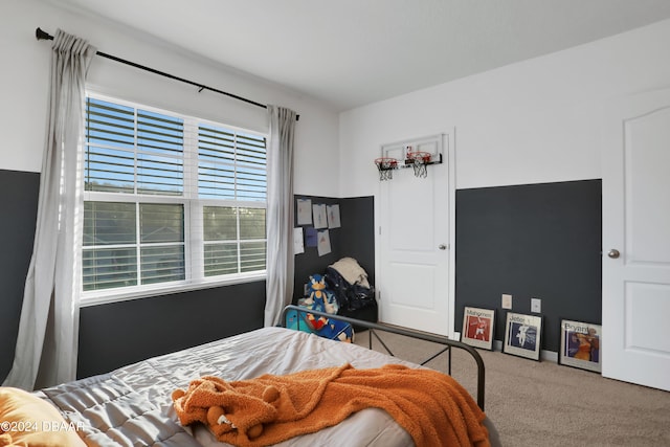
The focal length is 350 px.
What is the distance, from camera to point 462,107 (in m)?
3.50

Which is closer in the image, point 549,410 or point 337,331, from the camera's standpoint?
point 549,410

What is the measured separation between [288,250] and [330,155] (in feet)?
4.62

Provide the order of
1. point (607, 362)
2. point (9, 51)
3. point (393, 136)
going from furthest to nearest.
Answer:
point (393, 136), point (607, 362), point (9, 51)

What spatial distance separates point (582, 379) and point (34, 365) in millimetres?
3730

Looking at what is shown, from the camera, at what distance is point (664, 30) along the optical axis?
2535mm

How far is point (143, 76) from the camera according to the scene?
2.69 metres

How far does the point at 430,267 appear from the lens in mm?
3713

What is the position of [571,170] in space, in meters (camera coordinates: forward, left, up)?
(2.92, -1.99, 0.45)

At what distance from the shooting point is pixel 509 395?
7.80ft

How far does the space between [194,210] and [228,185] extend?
422 mm

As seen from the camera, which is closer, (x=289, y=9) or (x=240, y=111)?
(x=289, y=9)

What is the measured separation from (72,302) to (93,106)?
1368 mm

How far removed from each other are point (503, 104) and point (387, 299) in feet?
7.80

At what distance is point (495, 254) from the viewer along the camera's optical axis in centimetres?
331

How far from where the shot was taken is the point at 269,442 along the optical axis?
1.05 metres

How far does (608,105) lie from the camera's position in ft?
8.64

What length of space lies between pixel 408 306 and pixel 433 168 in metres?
1.55

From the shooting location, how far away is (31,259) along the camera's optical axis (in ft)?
7.06

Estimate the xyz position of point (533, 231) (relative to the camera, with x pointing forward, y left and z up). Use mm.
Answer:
(3105, -1782, -75)

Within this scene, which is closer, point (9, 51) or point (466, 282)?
point (9, 51)

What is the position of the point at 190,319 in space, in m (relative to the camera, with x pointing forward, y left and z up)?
(2.94, 1.23, -0.82)

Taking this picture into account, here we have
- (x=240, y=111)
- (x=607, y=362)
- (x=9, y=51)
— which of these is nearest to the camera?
(x=9, y=51)
